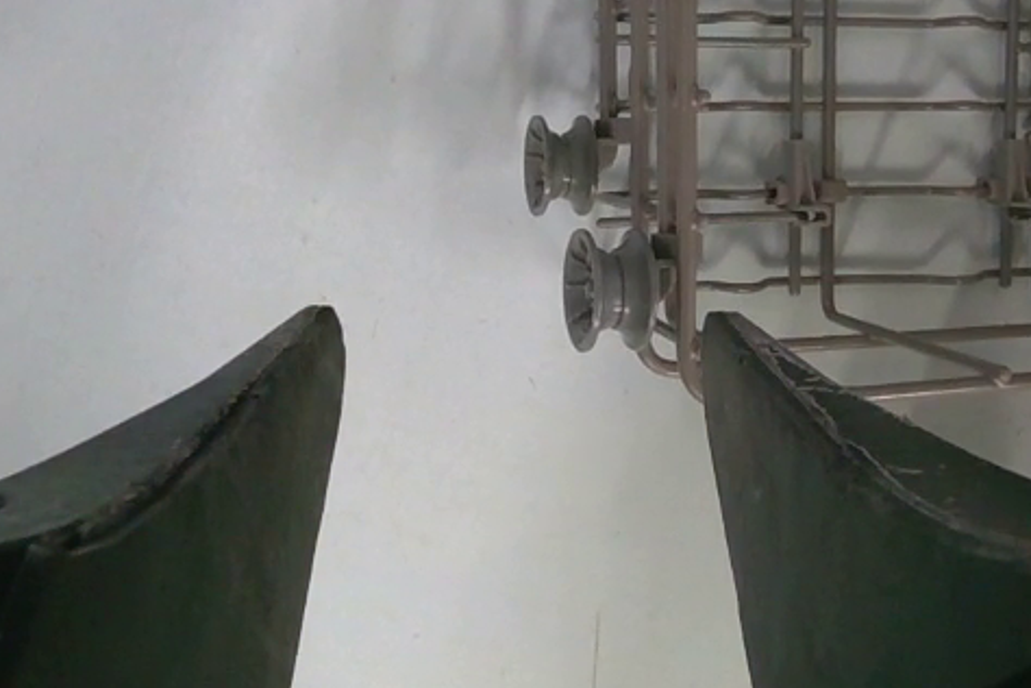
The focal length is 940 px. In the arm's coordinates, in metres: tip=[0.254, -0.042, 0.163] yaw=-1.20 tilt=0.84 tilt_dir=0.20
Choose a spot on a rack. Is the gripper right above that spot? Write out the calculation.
Rack: at (647, 288)
Going straight down, the gripper lands at: (426, 249)
Gap right in the picture ≈ 0.042 m
Gap up in the picture ≈ -0.001 m
Picture right, in the arm's axes = (cos(yaw), sin(yaw)) = (cos(-1.20), sin(-1.20)) = (0.362, -0.932)
Picture up, in the arm's axes = (-sin(yaw), cos(yaw)) = (0.932, 0.362)
Move = gap right × picture right + gap up × picture up = 0.042 × (0.362, -0.932) + (-0.001) × (0.932, 0.362) = (0.014, -0.040) m
Goal = tip + move = (0.254, -0.042) + (0.014, -0.040) = (0.268, -0.082) m
Distance to move = √(0.014² + (-0.040)²) = 0.042 m
Lined up (within 0.02 m)? 0.042 ≥ 0.02, so no
